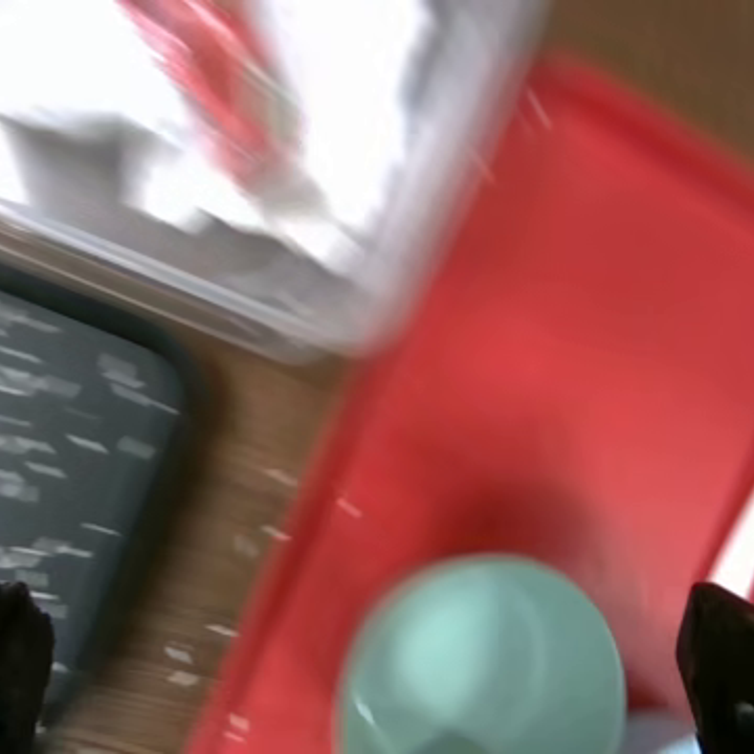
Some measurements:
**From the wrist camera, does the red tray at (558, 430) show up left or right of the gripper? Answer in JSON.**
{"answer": "right"}

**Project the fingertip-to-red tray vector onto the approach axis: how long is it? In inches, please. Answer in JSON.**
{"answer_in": 8.2}

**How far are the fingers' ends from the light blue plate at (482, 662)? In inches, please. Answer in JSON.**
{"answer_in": 9.6}

